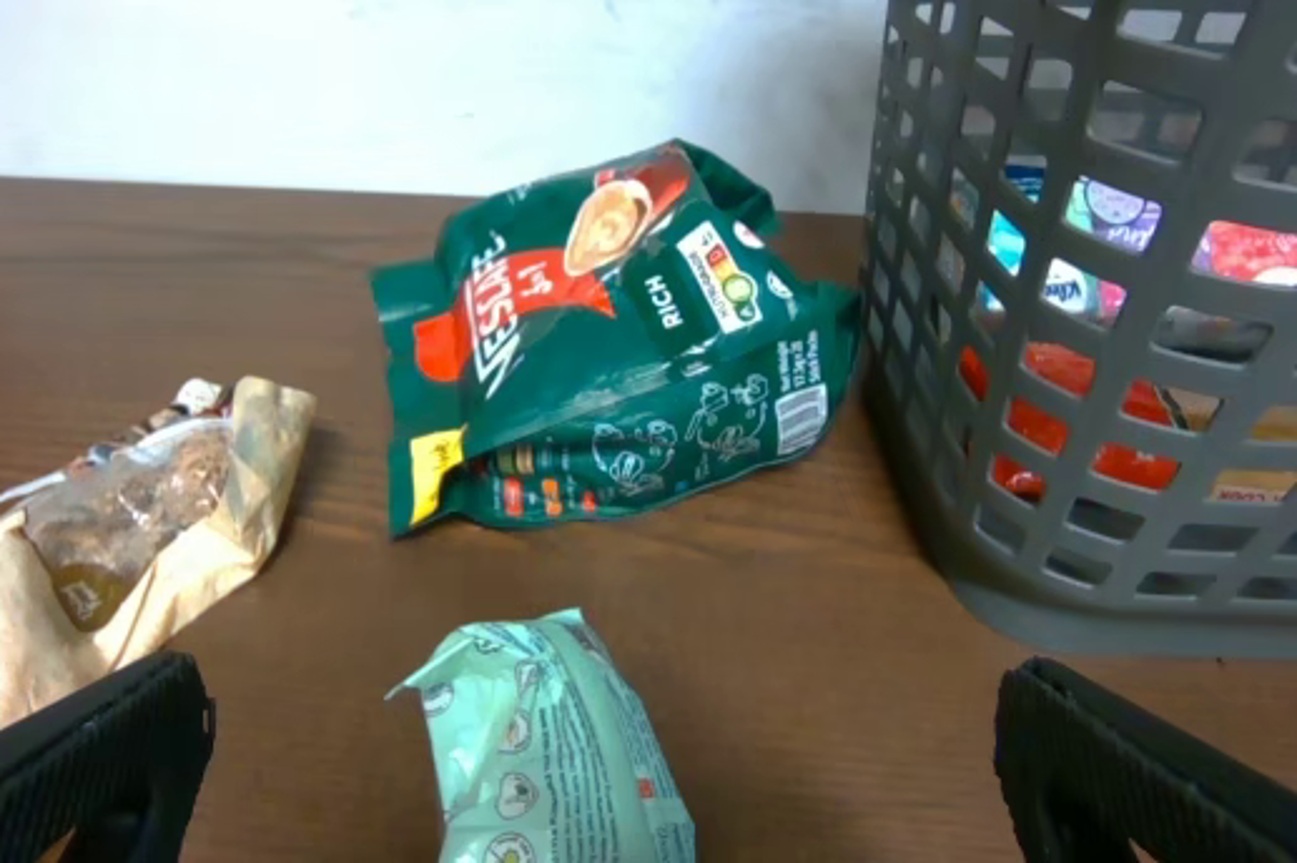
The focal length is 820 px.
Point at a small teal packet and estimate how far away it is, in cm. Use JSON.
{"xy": [558, 791], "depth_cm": 20.1}
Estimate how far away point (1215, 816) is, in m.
0.061
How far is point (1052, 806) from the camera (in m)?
0.083
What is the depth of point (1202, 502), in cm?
22.6
